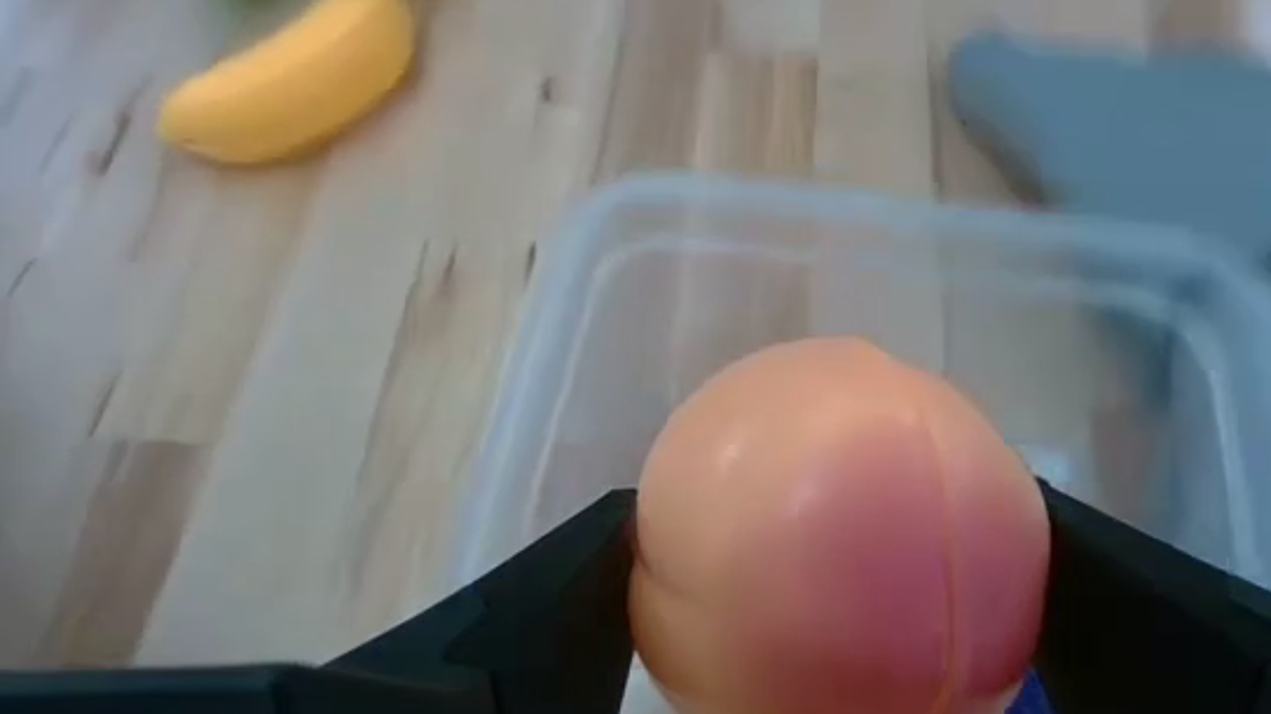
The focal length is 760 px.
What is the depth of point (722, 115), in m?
0.284
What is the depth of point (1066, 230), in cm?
17.8
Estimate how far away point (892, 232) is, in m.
0.181
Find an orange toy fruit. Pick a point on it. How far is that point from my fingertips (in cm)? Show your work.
Where the fingertips would meet: pixel (819, 520), depth ≈ 11.0 cm
Orange toy fruit: pixel (839, 598), depth ≈ 7.5 cm
Forward = object depth − fingertip depth = 7.5 − 11.0 = -3.5 cm
Right of the fingertips ≈ -0.1 cm
Down from the fingertips ≈ 0.2 cm
Straight-line distance = √(forward² + right² + down²) = √((-3.5)² + (-0.1)² + 0.2²) = 3.5 cm
